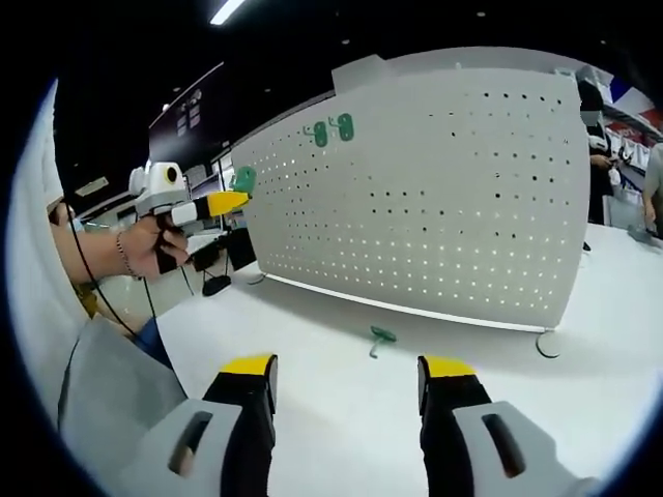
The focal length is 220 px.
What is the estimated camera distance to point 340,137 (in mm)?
306

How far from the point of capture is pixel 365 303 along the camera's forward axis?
1.362 feet

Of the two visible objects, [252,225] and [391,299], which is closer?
[391,299]

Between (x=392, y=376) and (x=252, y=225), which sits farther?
(x=252, y=225)

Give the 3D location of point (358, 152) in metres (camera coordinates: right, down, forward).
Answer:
(0.022, -0.152, 0.302)

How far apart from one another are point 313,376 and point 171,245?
0.876 ft

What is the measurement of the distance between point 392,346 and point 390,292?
0.334 feet

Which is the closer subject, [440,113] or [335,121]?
[440,113]

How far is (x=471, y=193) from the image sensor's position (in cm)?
23.6

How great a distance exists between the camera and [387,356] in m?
0.28

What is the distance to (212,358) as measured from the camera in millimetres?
309

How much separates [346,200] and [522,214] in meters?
0.27

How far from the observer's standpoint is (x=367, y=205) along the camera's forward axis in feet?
1.09

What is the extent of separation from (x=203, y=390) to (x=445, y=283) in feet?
1.36

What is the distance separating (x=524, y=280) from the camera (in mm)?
229

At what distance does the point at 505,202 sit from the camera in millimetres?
214

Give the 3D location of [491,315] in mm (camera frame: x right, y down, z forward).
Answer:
(230, 95, 277)
